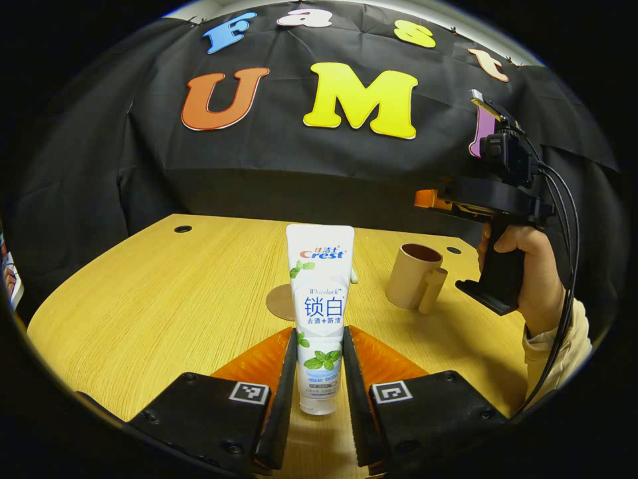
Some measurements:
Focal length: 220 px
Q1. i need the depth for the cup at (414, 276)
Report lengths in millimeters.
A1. 276

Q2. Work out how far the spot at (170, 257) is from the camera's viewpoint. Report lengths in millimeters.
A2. 353

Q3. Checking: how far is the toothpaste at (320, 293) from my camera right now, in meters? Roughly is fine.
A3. 0.12

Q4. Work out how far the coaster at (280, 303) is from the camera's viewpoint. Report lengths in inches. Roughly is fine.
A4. 11

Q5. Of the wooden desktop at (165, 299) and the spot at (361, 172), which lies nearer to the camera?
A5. wooden desktop at (165, 299)

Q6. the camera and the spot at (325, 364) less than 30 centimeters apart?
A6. yes

